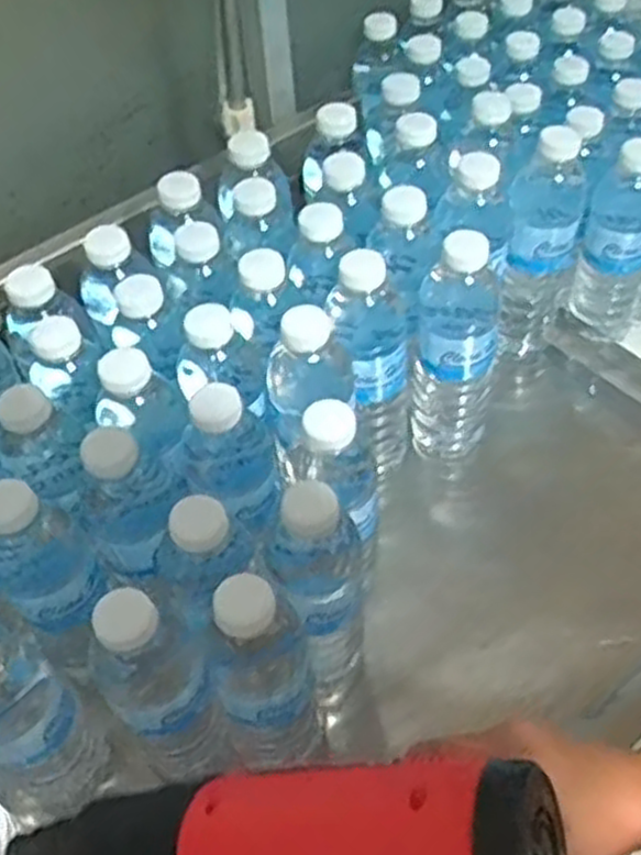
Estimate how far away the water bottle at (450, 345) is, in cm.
66.0
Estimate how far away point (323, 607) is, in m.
0.524
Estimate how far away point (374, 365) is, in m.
0.625
